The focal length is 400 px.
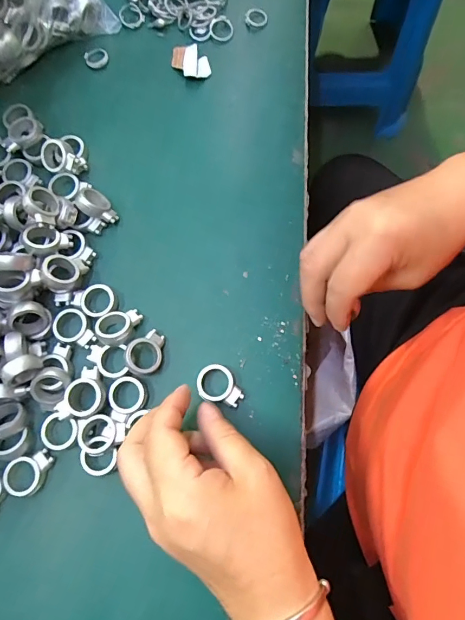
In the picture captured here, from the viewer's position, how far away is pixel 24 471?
280mm

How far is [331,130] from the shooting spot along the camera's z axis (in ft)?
3.633

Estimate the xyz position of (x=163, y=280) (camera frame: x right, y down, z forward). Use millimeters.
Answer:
(-54, -23, 316)

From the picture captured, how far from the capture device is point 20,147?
13.32 inches

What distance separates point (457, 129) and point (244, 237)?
3.478 ft

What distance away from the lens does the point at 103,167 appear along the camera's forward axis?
0.344 meters

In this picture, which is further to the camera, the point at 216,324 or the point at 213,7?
the point at 213,7

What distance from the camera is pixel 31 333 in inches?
11.78

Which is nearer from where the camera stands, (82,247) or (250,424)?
(250,424)

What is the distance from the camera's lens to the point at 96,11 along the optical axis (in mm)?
376

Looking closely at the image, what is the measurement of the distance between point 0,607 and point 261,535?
0.203 m

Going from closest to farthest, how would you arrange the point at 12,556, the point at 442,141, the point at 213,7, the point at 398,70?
the point at 12,556
the point at 213,7
the point at 398,70
the point at 442,141

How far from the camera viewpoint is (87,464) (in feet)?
0.901

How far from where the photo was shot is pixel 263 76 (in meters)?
0.365

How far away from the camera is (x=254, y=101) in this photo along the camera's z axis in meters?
0.358

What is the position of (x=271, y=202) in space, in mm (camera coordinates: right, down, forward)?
(32, -88, 331)

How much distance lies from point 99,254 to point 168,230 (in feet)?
0.192

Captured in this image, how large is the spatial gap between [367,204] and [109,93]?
0.841ft

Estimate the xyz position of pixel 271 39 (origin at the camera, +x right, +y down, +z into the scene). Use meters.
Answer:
(0.036, -0.250, 0.373)

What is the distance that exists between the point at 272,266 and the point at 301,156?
0.100 meters

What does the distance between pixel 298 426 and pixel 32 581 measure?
0.206 meters

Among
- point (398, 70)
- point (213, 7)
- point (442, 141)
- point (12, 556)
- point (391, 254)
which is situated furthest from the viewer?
point (442, 141)

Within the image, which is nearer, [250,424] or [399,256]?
[399,256]
